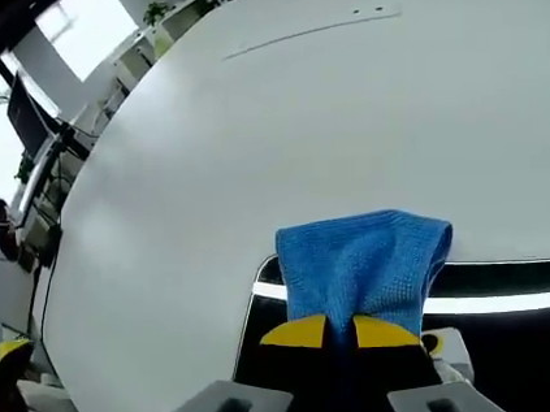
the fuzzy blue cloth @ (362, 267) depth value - 10.6cm
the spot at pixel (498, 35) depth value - 16.8cm
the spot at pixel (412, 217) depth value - 10.5cm
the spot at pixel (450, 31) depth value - 20.0cm
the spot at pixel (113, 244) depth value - 28.7cm
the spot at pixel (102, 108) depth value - 423.6cm
